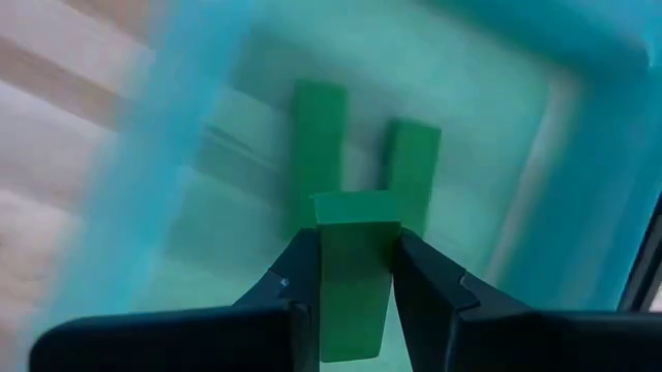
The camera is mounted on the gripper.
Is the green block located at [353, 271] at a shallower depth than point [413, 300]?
no
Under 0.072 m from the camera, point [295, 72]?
no
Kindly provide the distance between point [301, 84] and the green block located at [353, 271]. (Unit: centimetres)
Approximately 10.0 cm.
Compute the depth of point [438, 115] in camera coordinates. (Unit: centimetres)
That's 18.5 cm.
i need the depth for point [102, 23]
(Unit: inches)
Around 6.1 in.
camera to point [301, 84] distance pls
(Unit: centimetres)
I'd estimate 16.4 cm.
